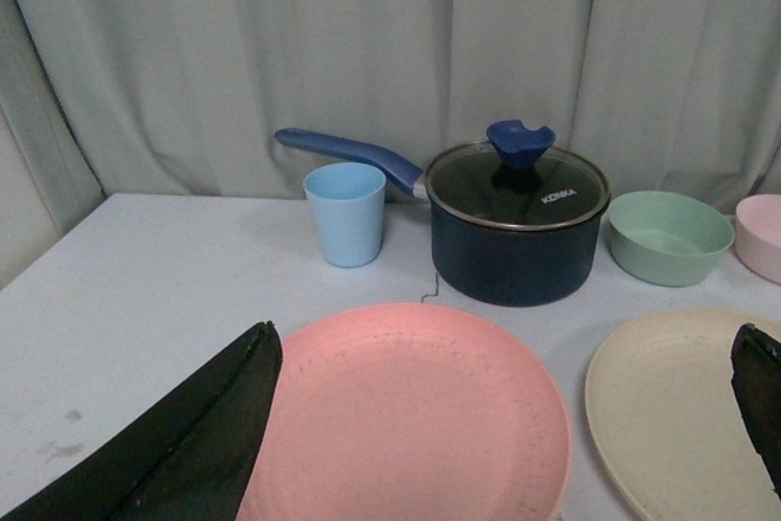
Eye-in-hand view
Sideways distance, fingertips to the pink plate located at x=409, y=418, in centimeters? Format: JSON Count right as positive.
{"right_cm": -3.4}

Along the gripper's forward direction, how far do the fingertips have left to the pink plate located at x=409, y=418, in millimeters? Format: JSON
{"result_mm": 191}

